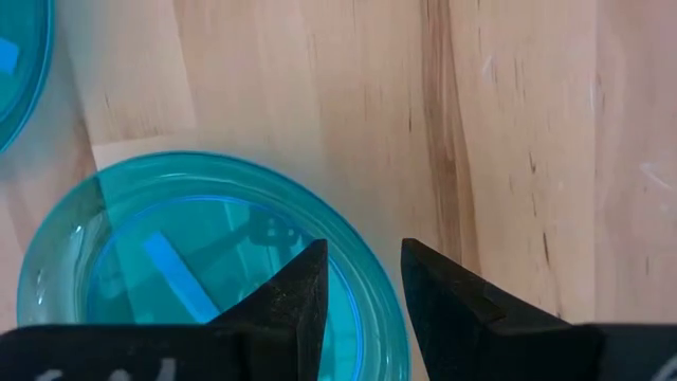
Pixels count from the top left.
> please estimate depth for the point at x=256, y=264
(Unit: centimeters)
13.8
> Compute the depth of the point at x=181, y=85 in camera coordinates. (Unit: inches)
5.0
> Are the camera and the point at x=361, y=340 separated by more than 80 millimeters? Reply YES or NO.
YES
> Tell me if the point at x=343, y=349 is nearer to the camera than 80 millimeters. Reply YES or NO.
NO
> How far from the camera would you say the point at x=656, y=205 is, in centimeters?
12.0
